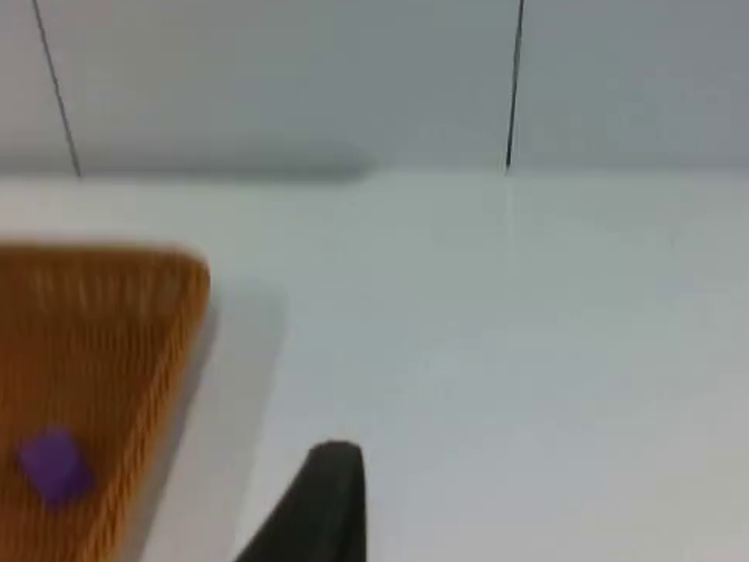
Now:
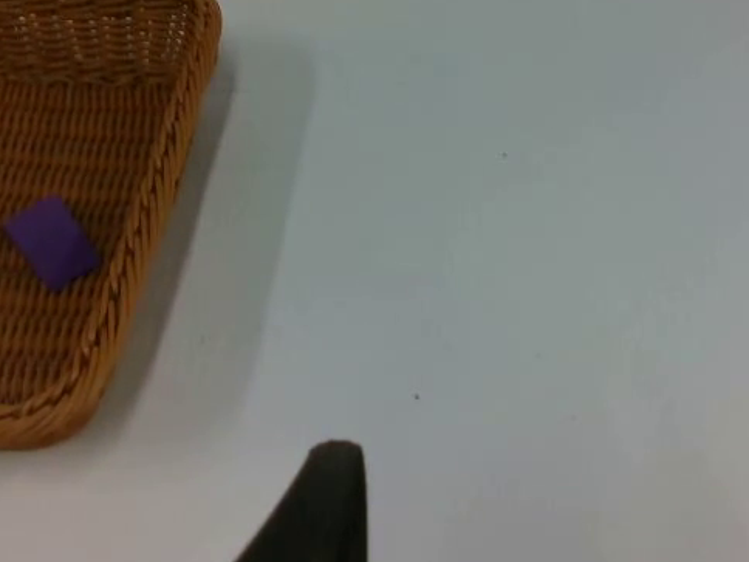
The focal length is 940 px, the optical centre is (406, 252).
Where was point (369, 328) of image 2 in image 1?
hidden
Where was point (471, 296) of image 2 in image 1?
[416, 511]
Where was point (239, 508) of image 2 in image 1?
out of view
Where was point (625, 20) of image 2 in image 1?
[545, 273]
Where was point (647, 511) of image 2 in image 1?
out of view
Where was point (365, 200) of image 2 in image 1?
[326, 427]
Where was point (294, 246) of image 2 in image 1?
[264, 468]
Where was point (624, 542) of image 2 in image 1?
out of view
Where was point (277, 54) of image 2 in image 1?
[253, 301]
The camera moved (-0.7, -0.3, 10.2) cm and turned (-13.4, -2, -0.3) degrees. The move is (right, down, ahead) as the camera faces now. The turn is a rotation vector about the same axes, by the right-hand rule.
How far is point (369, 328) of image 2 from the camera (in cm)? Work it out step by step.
Same point in image 1: hidden, so can't triangulate
Depth by eye ≈ 47.3 cm
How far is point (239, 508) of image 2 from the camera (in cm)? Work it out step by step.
Same point in image 1: out of view, so can't triangulate
Depth by eye ≈ 41.3 cm
